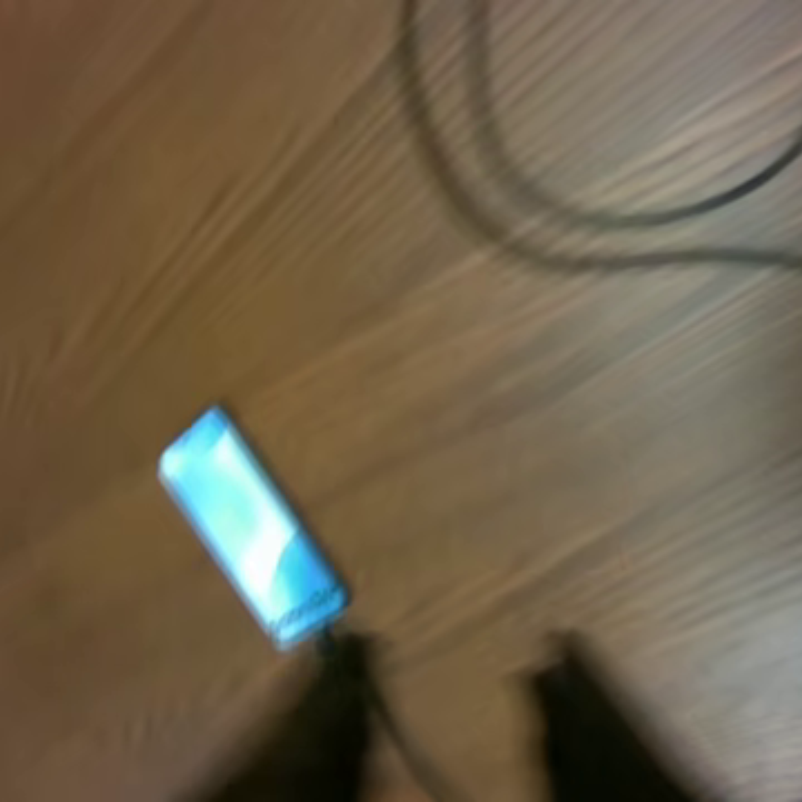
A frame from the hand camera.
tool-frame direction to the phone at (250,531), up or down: Down
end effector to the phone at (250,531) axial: 34cm
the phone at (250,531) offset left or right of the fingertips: Left by 15cm
